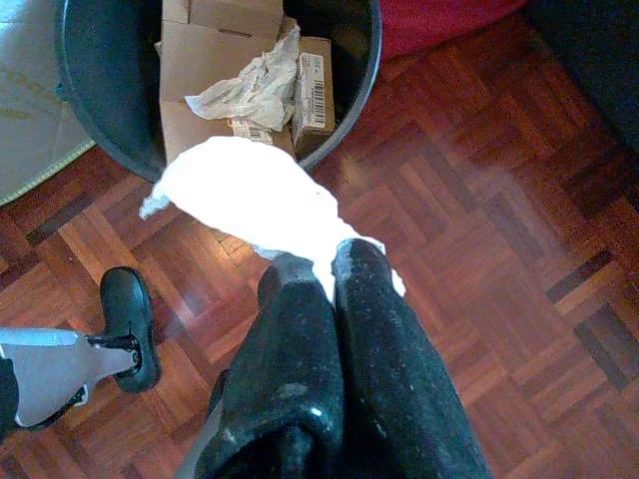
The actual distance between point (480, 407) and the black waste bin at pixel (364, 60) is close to fifty-seven centimetres.
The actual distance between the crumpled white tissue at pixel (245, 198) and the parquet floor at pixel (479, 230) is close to sixty-three centimetres.
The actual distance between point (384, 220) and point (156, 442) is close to fifty-two centimetres.
